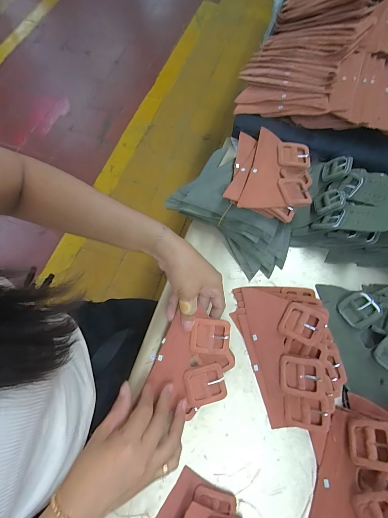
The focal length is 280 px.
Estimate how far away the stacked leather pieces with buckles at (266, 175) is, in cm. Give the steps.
Opposite edges: (233, 174), (311, 199)
Physical size ≈ 13.2 cm
Apparent size = √((311 − 233)² + (199 − 174)²) = 82 px
Distance = focal length × physical size ÷ apparent size = 280 × 13.2 ÷ 82 = 45.1 cm
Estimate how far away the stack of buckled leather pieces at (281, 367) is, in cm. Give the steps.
Opposite edges: (268, 286), (321, 430)
Physical size ≈ 20.7 cm
Apparent size = √((321 − 268)² + (430 − 286)²) = 153 px
Distance = focal length × physical size ÷ apparent size = 280 × 20.7 ÷ 153 = 37.9 cm
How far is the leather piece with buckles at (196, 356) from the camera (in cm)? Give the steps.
Opposite edges: (223, 319), (187, 412)
Physical size ≈ 13.4 cm
Apparent size = √((223 − 187)² + (412 − 319)²) = 100 px
Distance = focal length × physical size ÷ apparent size = 280 × 13.4 ÷ 100 = 37.5 cm
